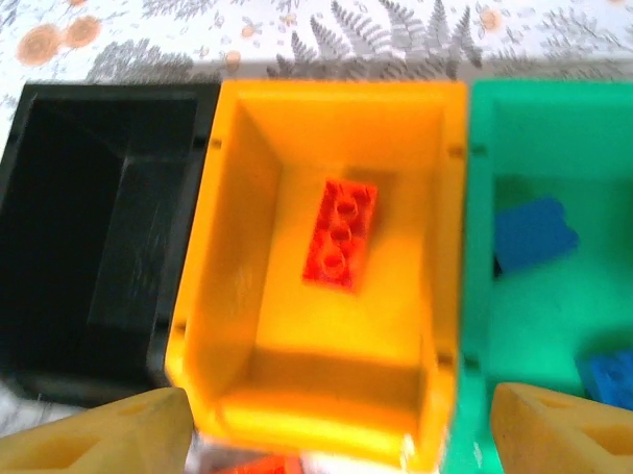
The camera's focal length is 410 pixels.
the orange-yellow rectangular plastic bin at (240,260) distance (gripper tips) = 136 mm
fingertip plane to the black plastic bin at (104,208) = 197 mm
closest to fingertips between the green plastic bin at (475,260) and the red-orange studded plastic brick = the green plastic bin
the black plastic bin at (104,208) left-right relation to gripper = left
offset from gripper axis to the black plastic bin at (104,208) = 160 mm to the left / 21 mm down
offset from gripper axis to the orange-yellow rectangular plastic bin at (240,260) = 51 mm to the left / 25 mm down
